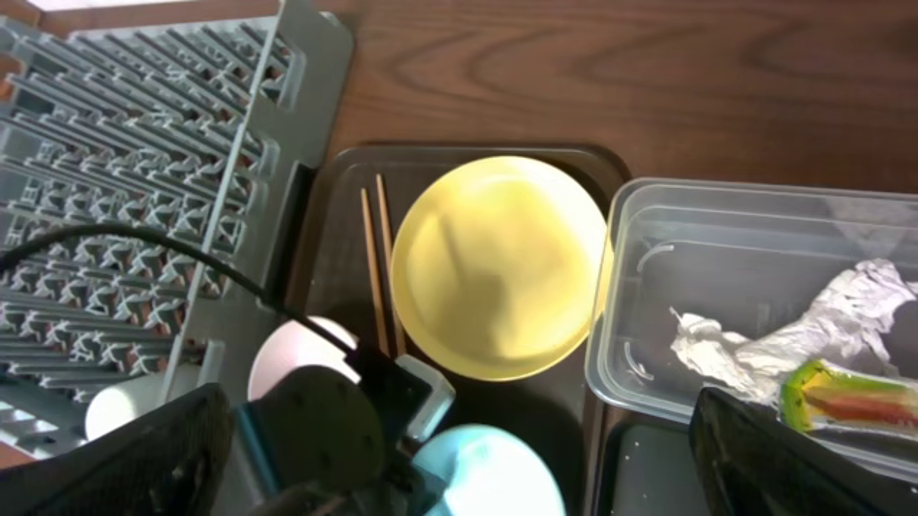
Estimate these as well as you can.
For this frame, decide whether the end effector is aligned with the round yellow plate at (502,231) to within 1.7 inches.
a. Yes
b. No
b
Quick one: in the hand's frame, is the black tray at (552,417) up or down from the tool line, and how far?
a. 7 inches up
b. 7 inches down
b
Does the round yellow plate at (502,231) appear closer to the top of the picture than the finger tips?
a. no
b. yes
b
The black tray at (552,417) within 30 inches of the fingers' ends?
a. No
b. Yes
b
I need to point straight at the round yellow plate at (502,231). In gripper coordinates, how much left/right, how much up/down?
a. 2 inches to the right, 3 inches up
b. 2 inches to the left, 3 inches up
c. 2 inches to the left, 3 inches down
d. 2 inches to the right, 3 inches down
d
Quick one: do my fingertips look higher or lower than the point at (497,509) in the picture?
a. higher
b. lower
a
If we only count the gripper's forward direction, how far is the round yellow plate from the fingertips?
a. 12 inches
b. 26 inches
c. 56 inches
a
